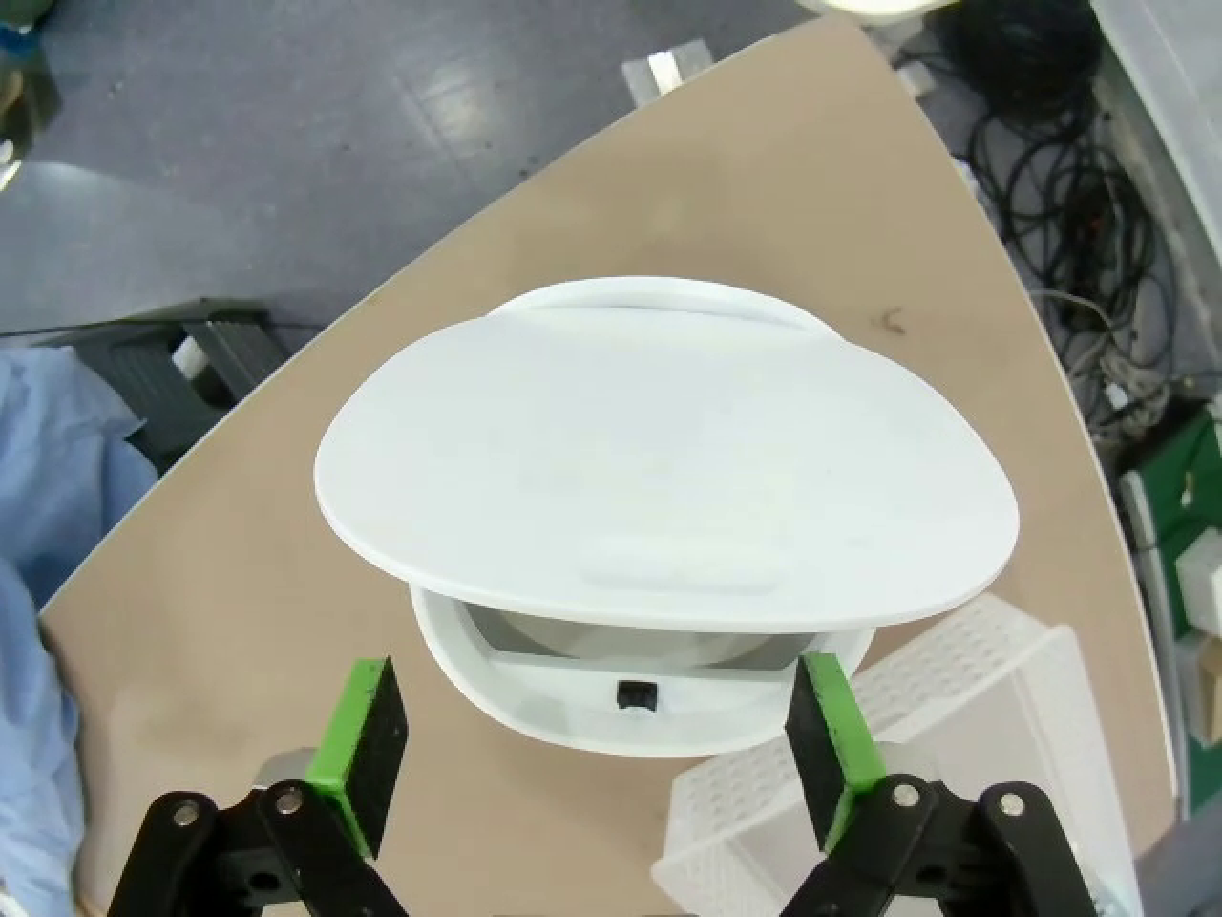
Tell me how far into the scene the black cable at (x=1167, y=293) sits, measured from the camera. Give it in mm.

1065 mm

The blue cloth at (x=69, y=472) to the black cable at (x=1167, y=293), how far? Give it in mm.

1786 mm

